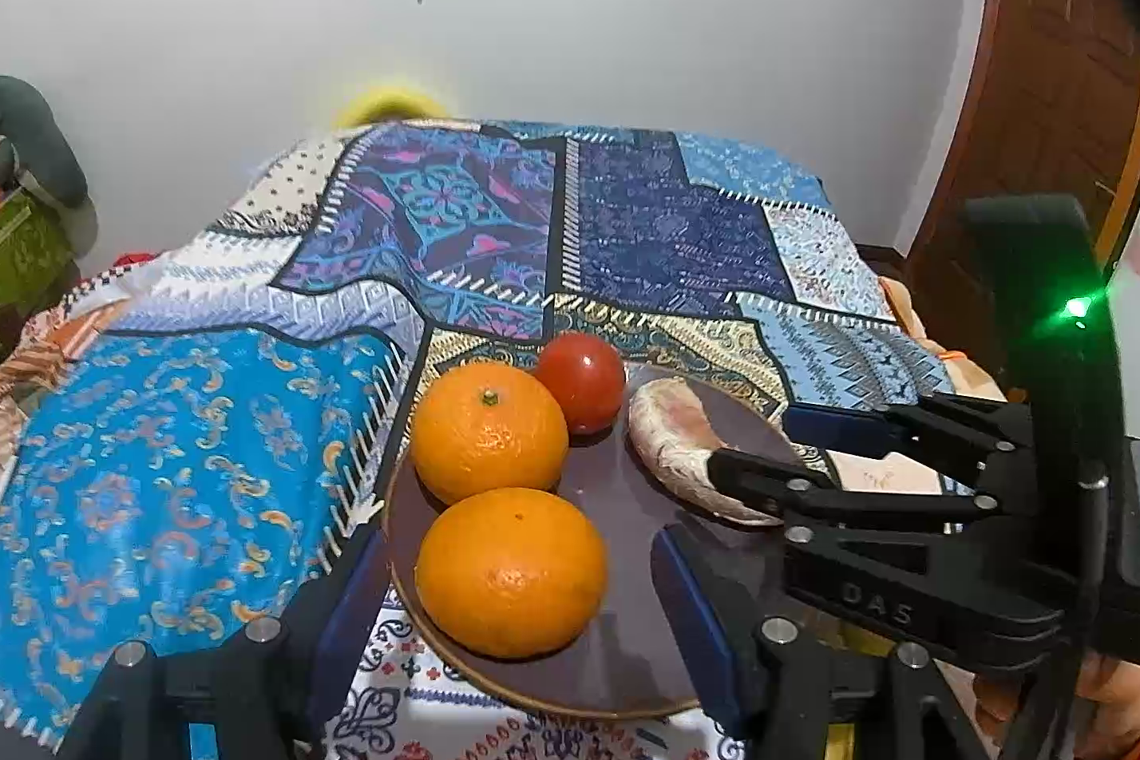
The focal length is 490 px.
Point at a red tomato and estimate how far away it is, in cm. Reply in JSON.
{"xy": [582, 369], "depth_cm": 23.1}
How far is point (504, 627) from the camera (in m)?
0.141
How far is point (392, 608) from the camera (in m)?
0.180
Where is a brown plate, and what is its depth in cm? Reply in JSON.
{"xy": [622, 667], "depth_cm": 15.7}
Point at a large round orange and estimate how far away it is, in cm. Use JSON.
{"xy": [511, 567], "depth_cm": 14.5}
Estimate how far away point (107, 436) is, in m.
0.178
